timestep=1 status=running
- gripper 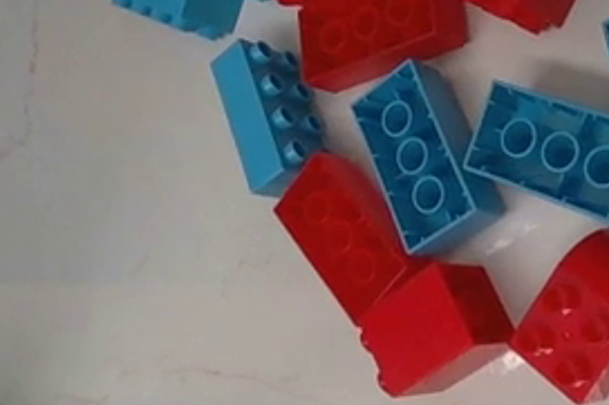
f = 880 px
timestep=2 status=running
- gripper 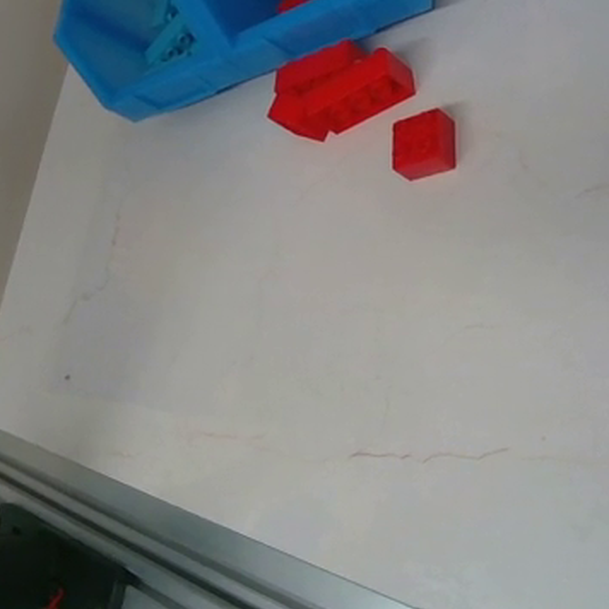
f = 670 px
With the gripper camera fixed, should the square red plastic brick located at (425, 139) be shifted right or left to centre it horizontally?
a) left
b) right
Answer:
a)
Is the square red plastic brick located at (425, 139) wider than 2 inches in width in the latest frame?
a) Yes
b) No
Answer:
b)
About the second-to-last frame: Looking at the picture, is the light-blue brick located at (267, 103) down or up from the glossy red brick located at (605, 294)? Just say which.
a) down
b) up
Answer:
b)
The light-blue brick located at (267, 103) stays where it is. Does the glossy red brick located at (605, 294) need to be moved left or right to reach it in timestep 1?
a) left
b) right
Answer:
a)
